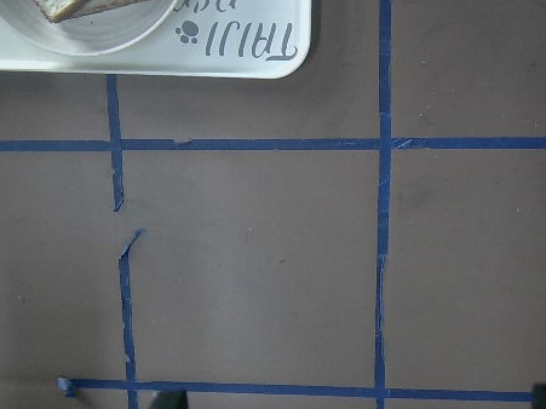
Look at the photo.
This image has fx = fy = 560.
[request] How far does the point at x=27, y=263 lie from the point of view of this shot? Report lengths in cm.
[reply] The point at x=27, y=263 sits about 56.2 cm away.
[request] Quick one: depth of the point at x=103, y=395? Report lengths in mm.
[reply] Roughly 580 mm.
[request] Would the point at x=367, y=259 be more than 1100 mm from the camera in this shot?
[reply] No
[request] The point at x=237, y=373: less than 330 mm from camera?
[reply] No
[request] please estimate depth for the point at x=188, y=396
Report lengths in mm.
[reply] That's 567 mm.
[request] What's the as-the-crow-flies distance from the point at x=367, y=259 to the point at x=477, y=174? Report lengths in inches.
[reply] Around 4.9 in, point to point.
